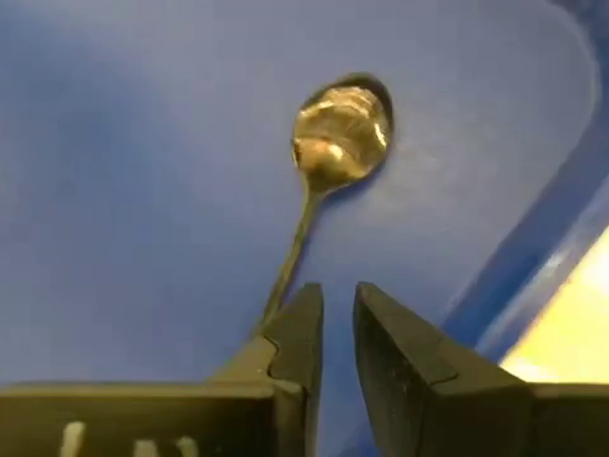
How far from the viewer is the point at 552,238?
142 millimetres

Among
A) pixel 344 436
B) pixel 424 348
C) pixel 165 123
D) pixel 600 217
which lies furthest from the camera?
pixel 165 123

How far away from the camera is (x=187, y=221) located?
18.4 centimetres

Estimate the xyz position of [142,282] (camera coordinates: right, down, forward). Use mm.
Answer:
(-73, 24, 186)

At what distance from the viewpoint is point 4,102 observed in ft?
0.715

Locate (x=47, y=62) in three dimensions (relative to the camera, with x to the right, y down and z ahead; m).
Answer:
(-0.135, -0.087, 0.215)

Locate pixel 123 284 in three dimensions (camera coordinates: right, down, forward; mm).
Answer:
(-83, 26, 188)

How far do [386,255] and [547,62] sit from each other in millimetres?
95

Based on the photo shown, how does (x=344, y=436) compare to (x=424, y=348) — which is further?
(x=344, y=436)

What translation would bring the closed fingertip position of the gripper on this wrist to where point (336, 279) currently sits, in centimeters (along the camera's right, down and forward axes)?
(0.4, 0.1, 5.7)

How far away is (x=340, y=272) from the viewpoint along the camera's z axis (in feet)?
0.545

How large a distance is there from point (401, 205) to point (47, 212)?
170 mm

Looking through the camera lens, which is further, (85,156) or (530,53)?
(85,156)

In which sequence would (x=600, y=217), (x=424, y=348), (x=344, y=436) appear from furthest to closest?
(x=344, y=436)
(x=600, y=217)
(x=424, y=348)

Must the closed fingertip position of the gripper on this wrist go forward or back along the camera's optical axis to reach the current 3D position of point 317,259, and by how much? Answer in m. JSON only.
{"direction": "forward", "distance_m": 0.060}

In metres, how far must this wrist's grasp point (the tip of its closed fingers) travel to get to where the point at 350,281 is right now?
0.057

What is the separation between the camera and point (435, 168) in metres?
0.163

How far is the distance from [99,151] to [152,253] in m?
0.059

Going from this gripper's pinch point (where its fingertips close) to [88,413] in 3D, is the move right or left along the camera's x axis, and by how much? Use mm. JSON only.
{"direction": "left", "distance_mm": 28}

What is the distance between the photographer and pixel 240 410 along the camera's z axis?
3.6cm

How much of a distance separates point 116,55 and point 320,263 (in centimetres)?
14.7

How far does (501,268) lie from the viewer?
15.0cm

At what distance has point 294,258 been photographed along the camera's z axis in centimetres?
17.0

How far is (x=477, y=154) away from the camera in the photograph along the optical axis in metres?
0.160

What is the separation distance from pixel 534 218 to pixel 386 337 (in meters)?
0.101

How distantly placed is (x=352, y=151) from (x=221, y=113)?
0.066 meters

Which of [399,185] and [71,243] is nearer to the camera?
[399,185]
